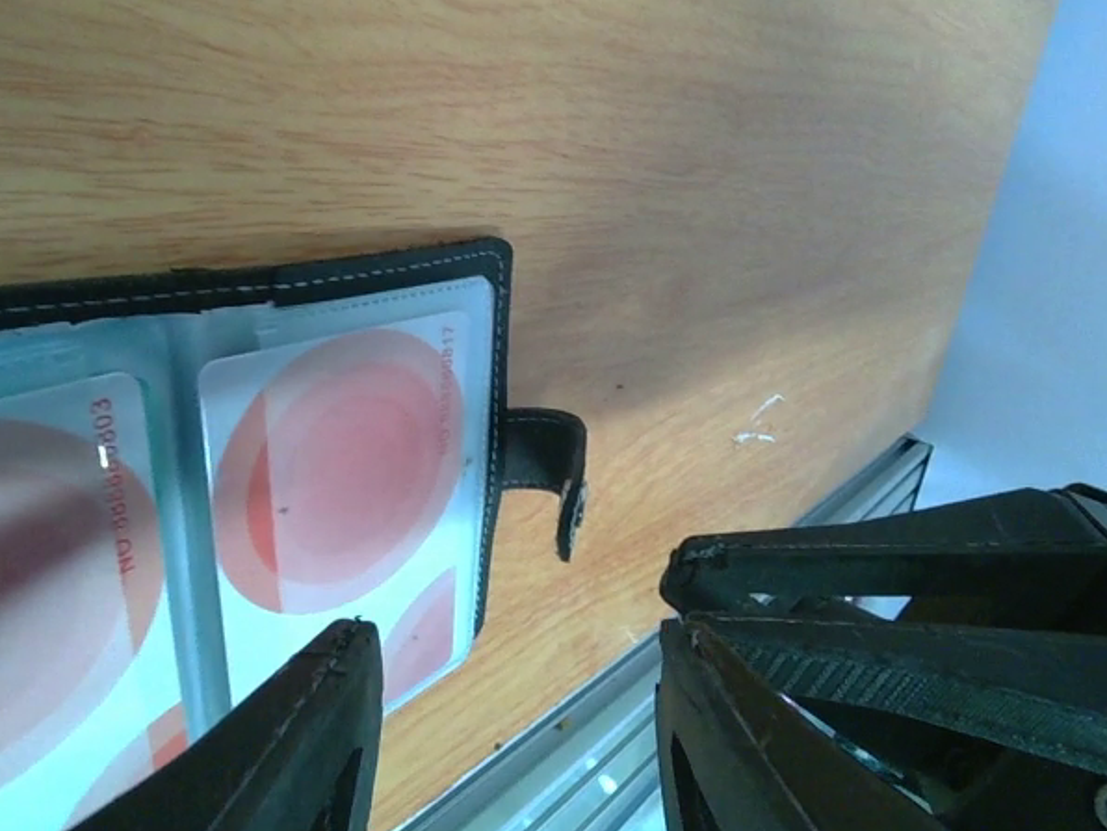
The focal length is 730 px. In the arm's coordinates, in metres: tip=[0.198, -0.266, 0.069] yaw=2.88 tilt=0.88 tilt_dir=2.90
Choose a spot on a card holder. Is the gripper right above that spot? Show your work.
Card holder: at (155, 447)
Spot straight below the gripper: (298, 520)
Gap right in the picture ≈ -0.019 m
Gap up in the picture ≈ 0.022 m
Picture right, in the arm's axes = (cos(yaw), sin(yaw)) = (cos(2.88), sin(2.88)) = (-0.966, 0.259)
Picture up, in the arm's axes = (-sin(yaw), cos(yaw)) = (-0.259, -0.966)
Move = gap right × picture right + gap up × picture up = -0.019 × (-0.966, 0.259) + 0.022 × (-0.259, -0.966) = (0.013, -0.026) m
Target = tip + move = (0.198, -0.266) + (0.013, -0.026) = (0.211, -0.292) m
Length of the move = √(0.013² + (-0.026)²) = 0.029 m
Lined up (within 0.02 m)? 0.029 ≥ 0.02, so no
